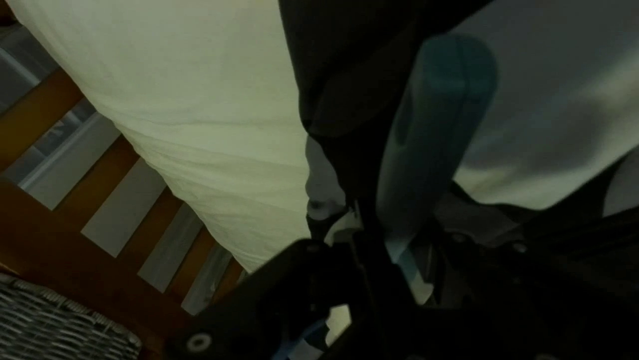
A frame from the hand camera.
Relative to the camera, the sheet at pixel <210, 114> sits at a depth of 33.2 cm.
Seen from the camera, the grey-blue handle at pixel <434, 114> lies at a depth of 8.9 cm.
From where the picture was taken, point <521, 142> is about 16.3 cm away.
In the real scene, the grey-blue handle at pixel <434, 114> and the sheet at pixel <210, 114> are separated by 27.7 cm, point to point.
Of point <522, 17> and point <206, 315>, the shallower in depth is point <206, 315>.
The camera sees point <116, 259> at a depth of 47.4 cm.
